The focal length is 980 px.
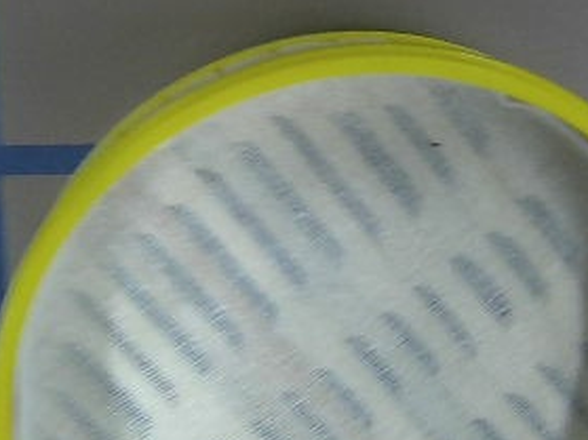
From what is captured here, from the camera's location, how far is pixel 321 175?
0.991 ft

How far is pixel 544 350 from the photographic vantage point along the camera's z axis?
1.066ft

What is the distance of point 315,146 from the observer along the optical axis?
29.9 centimetres

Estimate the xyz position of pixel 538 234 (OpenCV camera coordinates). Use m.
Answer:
(0.076, 0.005, 0.314)

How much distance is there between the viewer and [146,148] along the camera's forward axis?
0.26m

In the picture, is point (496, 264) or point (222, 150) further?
point (496, 264)

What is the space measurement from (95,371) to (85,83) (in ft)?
0.30

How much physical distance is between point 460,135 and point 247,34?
7.4cm

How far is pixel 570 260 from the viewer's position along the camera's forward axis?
0.32 m

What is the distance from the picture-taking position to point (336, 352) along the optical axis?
0.32 meters

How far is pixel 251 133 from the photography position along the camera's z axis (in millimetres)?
296

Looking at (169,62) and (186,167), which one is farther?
(169,62)

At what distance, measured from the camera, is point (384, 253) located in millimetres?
311

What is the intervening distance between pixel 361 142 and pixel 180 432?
111 mm

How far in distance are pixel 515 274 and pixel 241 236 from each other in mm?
88

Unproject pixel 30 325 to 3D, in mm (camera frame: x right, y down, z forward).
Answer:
(-73, 29, 267)

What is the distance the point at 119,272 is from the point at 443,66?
0.378 feet

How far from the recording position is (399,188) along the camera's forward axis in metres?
0.31

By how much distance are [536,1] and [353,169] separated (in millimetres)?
82

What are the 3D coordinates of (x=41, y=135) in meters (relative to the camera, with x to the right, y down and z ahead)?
(-0.082, -0.027, 0.315)

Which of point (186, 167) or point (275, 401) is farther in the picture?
point (275, 401)
